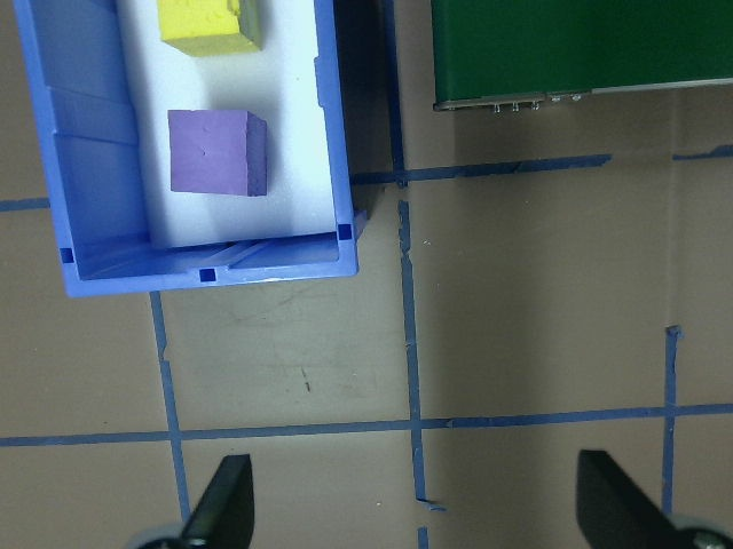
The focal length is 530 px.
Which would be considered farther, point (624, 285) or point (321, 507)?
point (321, 507)

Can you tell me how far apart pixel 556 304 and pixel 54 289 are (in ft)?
1.567

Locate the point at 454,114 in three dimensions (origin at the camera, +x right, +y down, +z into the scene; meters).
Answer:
(0.072, -0.139, 0.461)

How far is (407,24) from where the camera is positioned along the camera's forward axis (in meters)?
0.449

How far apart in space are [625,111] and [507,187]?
116 mm

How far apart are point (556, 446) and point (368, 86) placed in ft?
1.248

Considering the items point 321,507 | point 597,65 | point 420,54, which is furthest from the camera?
point 321,507

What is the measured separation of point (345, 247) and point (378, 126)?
0.163 metres

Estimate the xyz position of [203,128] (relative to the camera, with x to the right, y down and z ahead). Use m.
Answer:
(-0.122, -0.107, 0.386)

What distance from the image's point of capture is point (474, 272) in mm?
486

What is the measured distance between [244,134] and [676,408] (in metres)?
0.457

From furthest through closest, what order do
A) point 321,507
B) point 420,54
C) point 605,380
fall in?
1. point 321,507
2. point 605,380
3. point 420,54

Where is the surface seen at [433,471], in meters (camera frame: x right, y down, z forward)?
(0.062, 0.195, 0.525)

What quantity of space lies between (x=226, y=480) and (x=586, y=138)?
433mm

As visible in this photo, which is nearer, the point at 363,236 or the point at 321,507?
the point at 363,236

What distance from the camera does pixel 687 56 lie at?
376 mm

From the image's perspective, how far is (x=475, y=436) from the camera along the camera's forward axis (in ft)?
1.690

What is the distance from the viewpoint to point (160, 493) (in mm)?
548

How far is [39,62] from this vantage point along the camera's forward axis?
341 mm

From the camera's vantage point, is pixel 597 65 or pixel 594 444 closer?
pixel 597 65

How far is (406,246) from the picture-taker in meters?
0.485

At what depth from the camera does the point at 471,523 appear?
533mm

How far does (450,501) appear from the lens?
0.530 m
